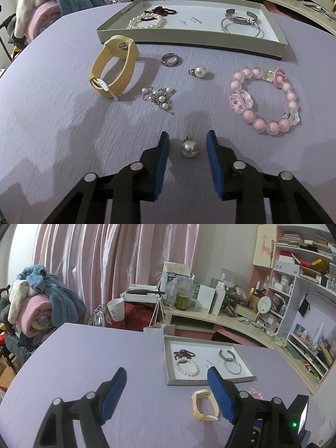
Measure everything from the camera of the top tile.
Operator: What is the Euclidean distance between the pearl earring at (190, 149) and the lilac table at (60, 135) in cm? Leave out the unit.
Robot: 14.1
Operator: Determine the physical width of the pearl earring at (190, 149). (Unit: cm) Leave out the unit.
Robot: 1.5
